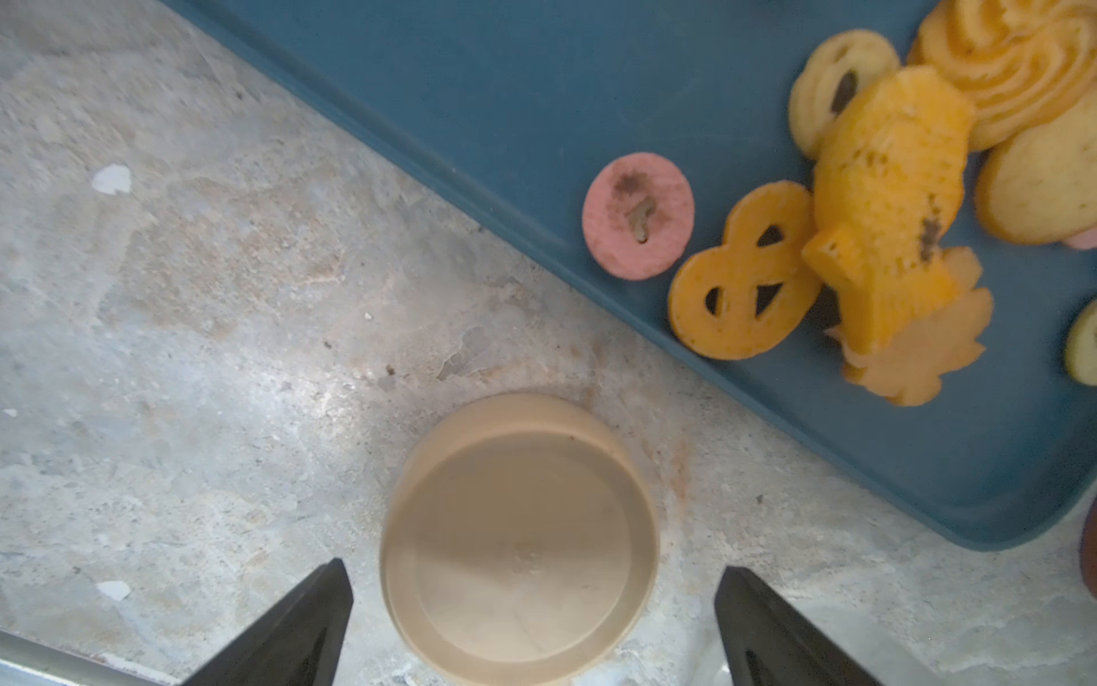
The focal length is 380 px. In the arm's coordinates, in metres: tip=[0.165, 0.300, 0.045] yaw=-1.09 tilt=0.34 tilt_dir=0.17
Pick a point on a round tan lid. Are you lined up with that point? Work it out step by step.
Round tan lid: pixel (520, 546)
Spot straight below the gripper: (530, 558)
Offset right in the image ≈ -0.003 m
Offset up in the image ≈ 0.004 m
Image right, in the arm's axes = (cos(yaw), sin(yaw)) = (cos(-1.09), sin(-1.09)) = (0.462, -0.887)
Image up, in the arm's axes = (-sin(yaw), cos(yaw)) = (0.887, 0.462)
Move = offset right * image right + offset up * image up = -0.003 * (0.462, -0.887) + 0.004 * (0.887, 0.462) = (0.002, 0.005) m
Target = tip + move = (0.165, 0.300) + (0.002, 0.005) = (0.167, 0.305) m
Distance to move = sqrt(0.002^2 + 0.005^2) = 0.005 m
Lined up (within 0.02 m)? 0.005 < 0.02, so yes
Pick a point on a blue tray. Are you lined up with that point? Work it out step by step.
Blue tray: pixel (500, 96)
Spot straight below the gripper: (530, 558)
Offset right in the image ≈ -0.007 m
Offset up in the image ≈ 0.114 m
Image right, in the arm's axes = (cos(yaw), sin(yaw)) = (cos(-1.09), sin(-1.09)) = (0.462, -0.887)
Image up, in the arm's axes = (-sin(yaw), cos(yaw)) = (0.887, 0.462)
Move = offset right * image right + offset up * image up = -0.007 * (0.462, -0.887) + 0.114 * (0.887, 0.462) = (0.098, 0.059) m
Target = tip + move = (0.165, 0.300) + (0.098, 0.059) = (0.263, 0.359) m
Distance to move = sqrt(0.098^2 + 0.059^2) = 0.114 m
Lined up (within 0.02 m)? 0.114 >= 0.02, so no
